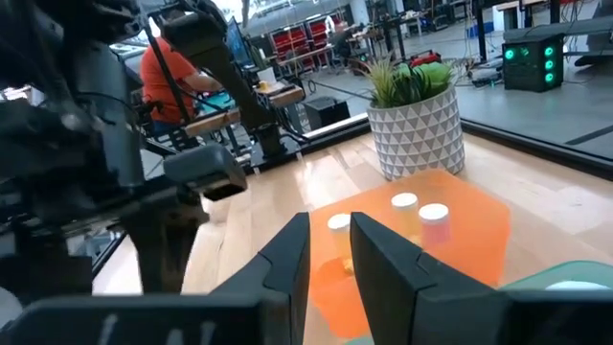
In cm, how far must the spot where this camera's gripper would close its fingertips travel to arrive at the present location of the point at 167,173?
11.0

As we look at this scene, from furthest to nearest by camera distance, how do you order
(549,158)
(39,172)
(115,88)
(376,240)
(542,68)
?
(542,68)
(549,158)
(115,88)
(39,172)
(376,240)

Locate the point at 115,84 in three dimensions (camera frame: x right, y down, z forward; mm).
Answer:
(-131, -60, 212)

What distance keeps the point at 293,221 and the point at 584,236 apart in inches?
13.38

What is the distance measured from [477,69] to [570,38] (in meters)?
0.882

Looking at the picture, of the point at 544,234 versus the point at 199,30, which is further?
the point at 199,30

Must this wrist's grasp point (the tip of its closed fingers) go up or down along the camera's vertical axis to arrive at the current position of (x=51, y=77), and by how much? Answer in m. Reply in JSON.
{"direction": "up", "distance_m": 0.074}

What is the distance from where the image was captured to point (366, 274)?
9.0 centimetres

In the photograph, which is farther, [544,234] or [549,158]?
[549,158]

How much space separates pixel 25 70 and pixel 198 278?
330 mm

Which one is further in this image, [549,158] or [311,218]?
[549,158]

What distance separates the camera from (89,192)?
0.178 m

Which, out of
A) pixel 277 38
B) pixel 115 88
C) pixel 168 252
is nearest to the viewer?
pixel 168 252

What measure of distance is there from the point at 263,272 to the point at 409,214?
11.32 inches

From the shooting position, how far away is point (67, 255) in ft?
0.643

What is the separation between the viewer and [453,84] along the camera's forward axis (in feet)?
1.447

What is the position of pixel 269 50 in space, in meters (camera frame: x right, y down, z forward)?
(-0.483, -1.608, 4.107)

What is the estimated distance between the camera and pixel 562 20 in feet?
10.251

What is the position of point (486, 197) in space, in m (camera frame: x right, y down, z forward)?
(0.165, 0.023, 0.286)

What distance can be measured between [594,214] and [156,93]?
212.1 cm

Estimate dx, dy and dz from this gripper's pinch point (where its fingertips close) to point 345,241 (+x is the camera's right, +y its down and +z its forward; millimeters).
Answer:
(31, 55, 225)

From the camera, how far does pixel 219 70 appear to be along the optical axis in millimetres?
521

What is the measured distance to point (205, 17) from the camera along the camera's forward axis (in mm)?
433

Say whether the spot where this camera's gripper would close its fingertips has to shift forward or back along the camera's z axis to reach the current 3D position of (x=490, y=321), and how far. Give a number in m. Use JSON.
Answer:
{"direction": "back", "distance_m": 0.068}

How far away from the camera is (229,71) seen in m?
0.530

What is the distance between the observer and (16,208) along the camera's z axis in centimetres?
16.9

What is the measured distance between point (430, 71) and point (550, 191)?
21.4 centimetres
